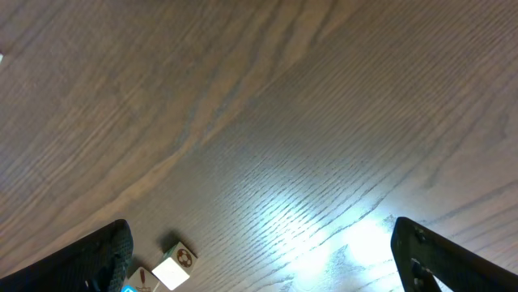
Operator: How far to the left or right of where the gripper is pointing is the cream cube seen at (x=173, y=270) in cm?
Robot: About 8.8 centimeters left.
Operator: How far forward until the jaws are level with the cream cube seen at (x=173, y=270) in cm?
Robot: Looks like 12.2 centimeters.
Operator: Is the cream cube seen at (x=173, y=270) higher or lower than the gripper's aim point in the wrist camera, and by what distance in cm?
Robot: The cream cube seen at (x=173, y=270) is 16.2 centimeters down.
